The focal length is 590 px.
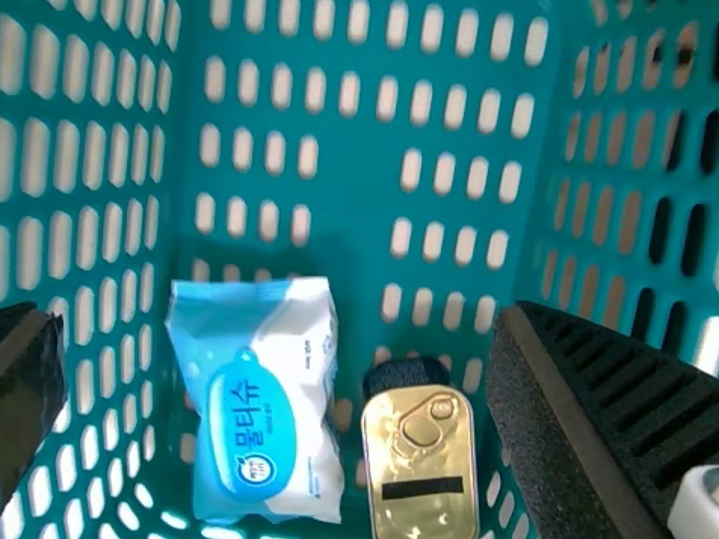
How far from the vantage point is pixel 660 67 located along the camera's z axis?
227 mm

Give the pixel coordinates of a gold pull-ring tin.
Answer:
[426, 523]

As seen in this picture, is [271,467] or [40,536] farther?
[271,467]

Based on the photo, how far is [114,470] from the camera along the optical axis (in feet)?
0.954

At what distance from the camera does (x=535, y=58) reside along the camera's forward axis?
306 mm

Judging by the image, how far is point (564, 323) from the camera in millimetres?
106

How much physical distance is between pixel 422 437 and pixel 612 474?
0.769ft

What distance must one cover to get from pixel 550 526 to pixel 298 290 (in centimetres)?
22.0

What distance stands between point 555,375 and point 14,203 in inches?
6.96

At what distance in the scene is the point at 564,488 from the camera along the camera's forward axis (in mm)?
84

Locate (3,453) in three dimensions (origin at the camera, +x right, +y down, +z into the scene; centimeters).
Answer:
(-5.5, 2.8, 8.6)

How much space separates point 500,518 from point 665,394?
0.265 m

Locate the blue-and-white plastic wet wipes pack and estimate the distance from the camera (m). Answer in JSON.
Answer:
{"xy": [259, 494], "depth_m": 0.301}

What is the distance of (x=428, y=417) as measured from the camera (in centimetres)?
29.9

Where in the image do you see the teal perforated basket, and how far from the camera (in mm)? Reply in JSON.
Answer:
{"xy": [351, 237], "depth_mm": 328}

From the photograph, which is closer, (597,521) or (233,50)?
(597,521)

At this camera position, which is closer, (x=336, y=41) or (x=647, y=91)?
(x=647, y=91)

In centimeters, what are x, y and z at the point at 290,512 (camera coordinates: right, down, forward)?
(-3.7, 12.9, 30.9)

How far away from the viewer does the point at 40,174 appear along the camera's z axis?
0.650 ft

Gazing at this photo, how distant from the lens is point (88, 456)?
0.263 m
